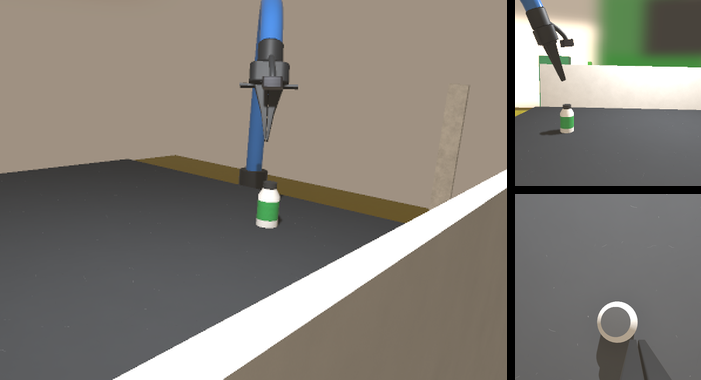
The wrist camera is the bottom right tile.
> Which is nearest the camera out of the spot at pixel column 541, row 301 and the bottle at column 617, row 322?
the bottle at column 617, row 322
> Checking: how far is the spot at pixel column 577, row 286 from my camera right now?
0.301 metres
> Checking: how far is the spot at pixel column 582, row 234 from my camera right now?
0.316 metres
> Let me know whether the spot at pixel column 645, row 215 is farther from the camera than 0.44 metres. (yes/no)
no
> distance from camera to the spot at pixel column 656, row 262?
0.295 metres
> I'd like the distance from the camera to the spot at pixel column 516, row 304.
0.306 metres
